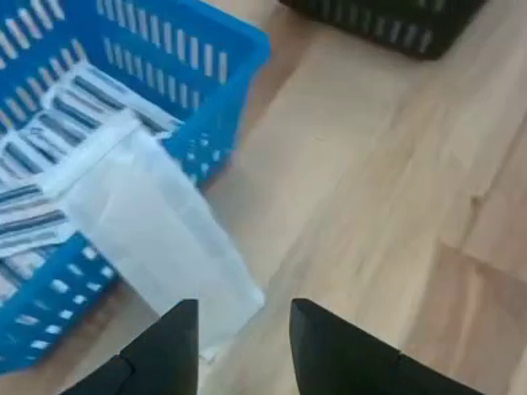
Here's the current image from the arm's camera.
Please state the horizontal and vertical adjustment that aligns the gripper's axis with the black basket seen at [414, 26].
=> It's 3 in right and 3 in up.
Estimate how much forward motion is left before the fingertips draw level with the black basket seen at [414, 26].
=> That'd be 4 in.
